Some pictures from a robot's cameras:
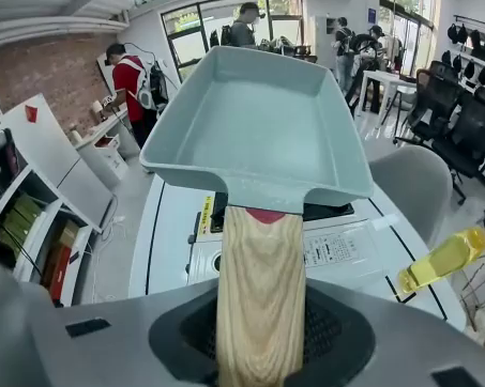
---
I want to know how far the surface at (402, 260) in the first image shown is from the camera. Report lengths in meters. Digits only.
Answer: 0.2
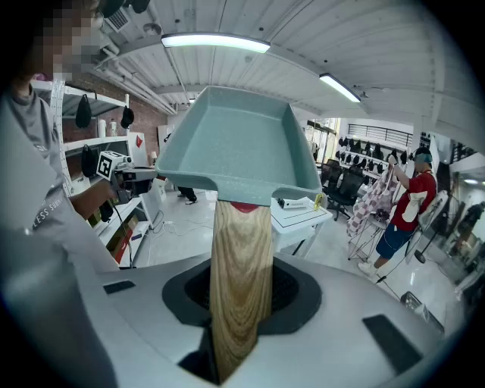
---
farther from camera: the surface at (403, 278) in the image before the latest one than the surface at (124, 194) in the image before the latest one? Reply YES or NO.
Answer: NO
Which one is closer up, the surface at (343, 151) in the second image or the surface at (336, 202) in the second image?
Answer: surface at (336, 202) in the second image
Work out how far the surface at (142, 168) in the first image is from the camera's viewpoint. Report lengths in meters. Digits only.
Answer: 2.2
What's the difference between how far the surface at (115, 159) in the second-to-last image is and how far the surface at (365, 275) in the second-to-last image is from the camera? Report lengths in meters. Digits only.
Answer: 2.0
